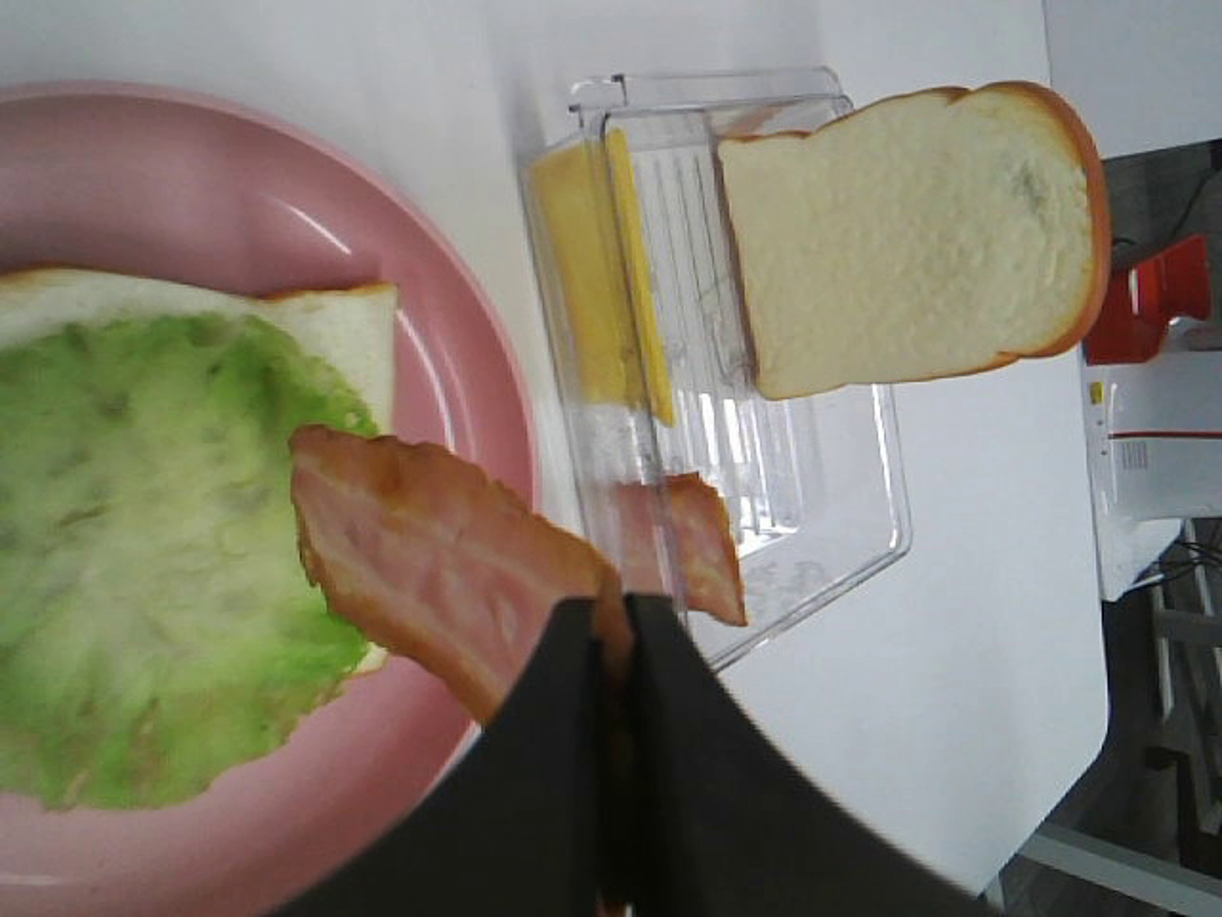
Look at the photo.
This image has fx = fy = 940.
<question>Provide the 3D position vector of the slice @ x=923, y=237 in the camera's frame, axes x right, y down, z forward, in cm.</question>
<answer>(11.3, -6.4, 33.8)</answer>
